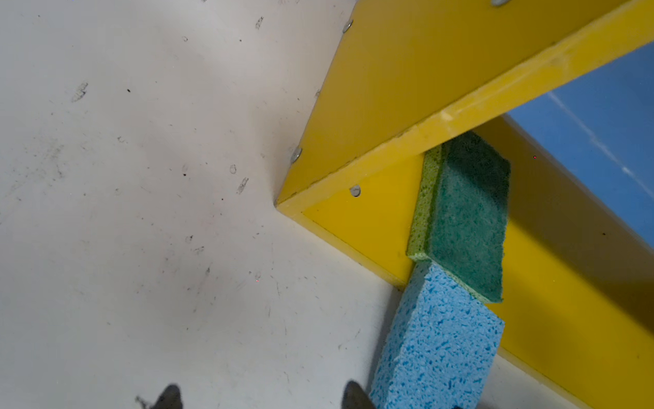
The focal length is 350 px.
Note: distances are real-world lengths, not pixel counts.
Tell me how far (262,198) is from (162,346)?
3.71 inches

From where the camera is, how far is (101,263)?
5.90 inches

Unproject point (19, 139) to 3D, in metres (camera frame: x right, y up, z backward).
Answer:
(-0.145, 0.029, -0.140)

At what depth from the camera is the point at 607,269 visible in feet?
1.320

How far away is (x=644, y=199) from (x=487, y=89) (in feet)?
0.212

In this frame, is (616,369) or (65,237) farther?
(616,369)

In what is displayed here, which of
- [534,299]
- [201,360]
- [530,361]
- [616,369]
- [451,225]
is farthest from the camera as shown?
[616,369]

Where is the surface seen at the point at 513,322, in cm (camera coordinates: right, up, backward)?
(13.6, -8.4, -29.9)

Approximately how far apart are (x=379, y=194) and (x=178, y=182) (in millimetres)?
135

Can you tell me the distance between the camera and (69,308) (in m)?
0.138

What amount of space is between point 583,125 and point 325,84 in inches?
6.73

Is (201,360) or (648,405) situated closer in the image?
(201,360)

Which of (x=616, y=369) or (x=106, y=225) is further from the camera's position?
(x=616, y=369)

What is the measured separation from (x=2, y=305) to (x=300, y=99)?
0.662 ft

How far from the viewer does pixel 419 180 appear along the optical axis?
0.916ft

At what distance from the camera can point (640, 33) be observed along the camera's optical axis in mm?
92

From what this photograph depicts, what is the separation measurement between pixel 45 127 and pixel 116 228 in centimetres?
5.8

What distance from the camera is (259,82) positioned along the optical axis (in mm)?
231

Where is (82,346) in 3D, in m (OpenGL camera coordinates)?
(-0.109, -0.059, -0.138)

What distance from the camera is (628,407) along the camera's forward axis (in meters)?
0.360

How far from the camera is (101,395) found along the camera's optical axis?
139 mm

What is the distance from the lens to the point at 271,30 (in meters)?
0.249

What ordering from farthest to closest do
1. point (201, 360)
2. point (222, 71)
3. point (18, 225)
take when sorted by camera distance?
point (222, 71), point (201, 360), point (18, 225)
